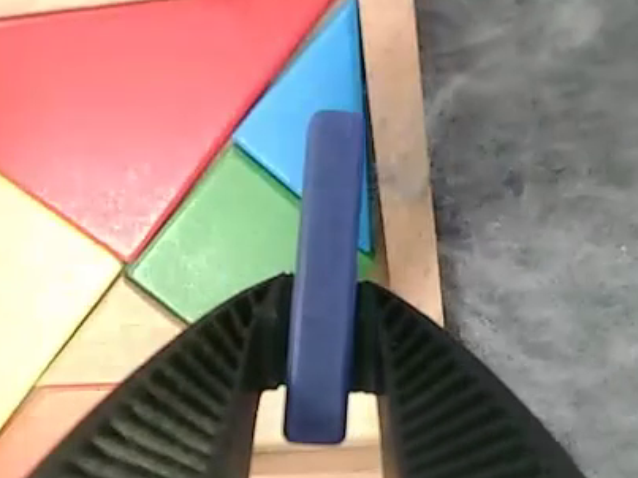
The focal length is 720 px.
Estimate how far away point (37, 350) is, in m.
0.15
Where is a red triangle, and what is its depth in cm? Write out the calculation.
Pixel: (116, 94)
Opposite edges: (92, 9), (123, 259)
Size in pixels = sqrt((123 - 92)^2 + (259 - 9)^2) = 252 px
Real size: about 4.9 cm
Depth = focal length * real size / size in pixels = 720 * 4.9 / 252 = 14.0 cm
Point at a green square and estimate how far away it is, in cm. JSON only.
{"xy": [219, 244], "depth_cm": 14.3}
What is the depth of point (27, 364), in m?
0.15
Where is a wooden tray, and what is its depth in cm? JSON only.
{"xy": [393, 78], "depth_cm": 13.1}
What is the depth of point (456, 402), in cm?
9.7
